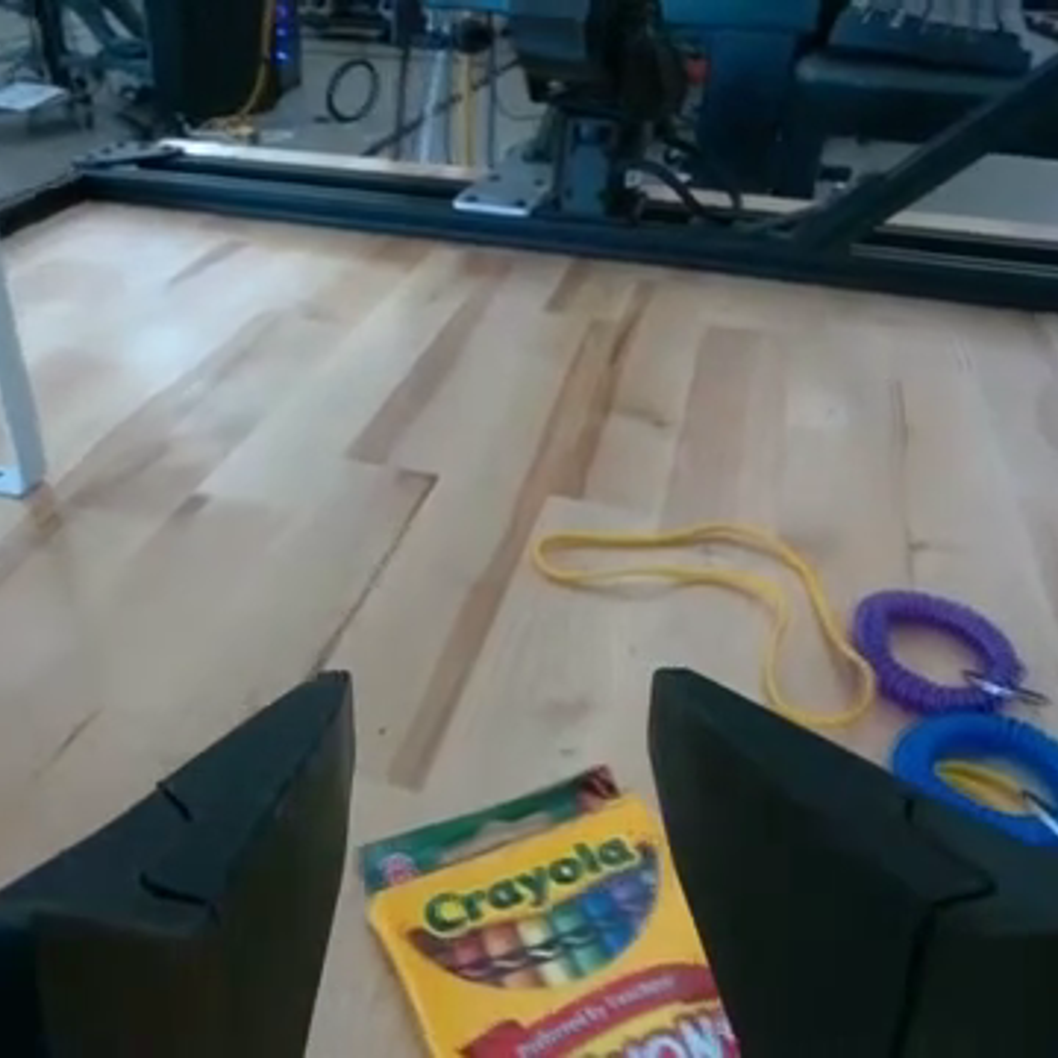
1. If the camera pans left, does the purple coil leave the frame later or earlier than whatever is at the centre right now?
earlier
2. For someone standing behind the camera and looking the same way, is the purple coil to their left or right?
right
